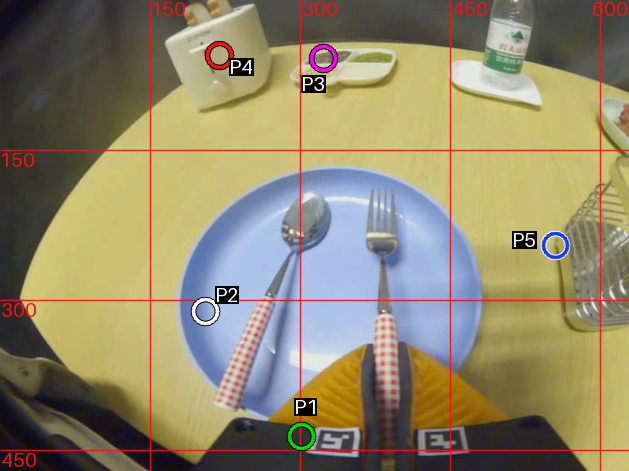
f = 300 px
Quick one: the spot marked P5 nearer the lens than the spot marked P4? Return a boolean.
true
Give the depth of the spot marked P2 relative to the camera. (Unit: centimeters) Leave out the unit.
22.6
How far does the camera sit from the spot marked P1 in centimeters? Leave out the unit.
6.7
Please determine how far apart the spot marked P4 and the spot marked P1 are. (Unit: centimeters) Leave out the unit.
47.7
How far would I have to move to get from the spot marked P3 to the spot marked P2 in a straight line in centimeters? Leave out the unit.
47.8
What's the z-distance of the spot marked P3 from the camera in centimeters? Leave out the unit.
43.7
